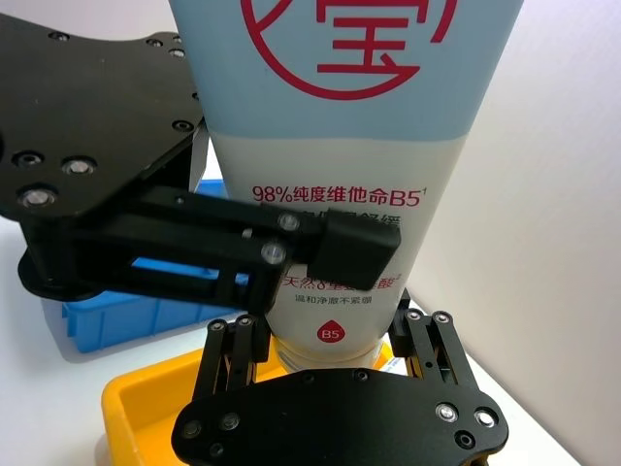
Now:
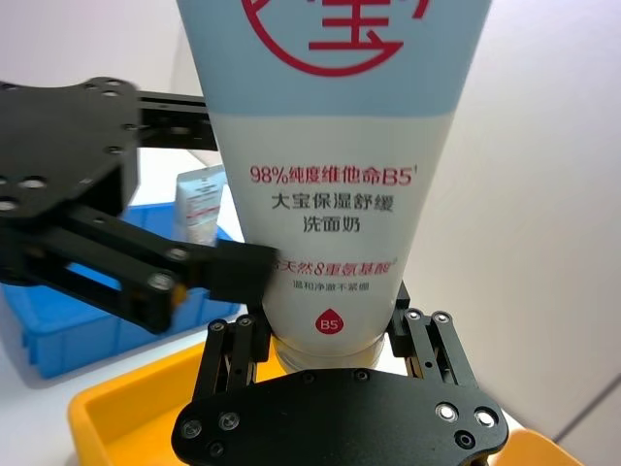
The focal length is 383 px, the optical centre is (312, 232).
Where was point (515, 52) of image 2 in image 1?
out of view
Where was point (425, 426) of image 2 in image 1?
moved
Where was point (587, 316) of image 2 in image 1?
out of view
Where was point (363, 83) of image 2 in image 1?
moved
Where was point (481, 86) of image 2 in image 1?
[576, 75]
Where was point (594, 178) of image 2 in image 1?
out of view
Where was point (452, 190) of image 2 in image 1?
[524, 192]
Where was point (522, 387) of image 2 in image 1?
[581, 417]
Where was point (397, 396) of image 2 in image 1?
on the gripper
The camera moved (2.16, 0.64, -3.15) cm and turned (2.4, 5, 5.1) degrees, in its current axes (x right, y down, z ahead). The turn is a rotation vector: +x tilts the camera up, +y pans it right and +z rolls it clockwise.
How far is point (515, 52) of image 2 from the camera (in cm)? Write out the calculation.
In image 1: out of view, so can't triangulate
Depth: about 41.7 cm
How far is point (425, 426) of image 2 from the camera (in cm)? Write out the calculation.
In image 1: it moved, so can't triangulate
Depth: about 10.6 cm
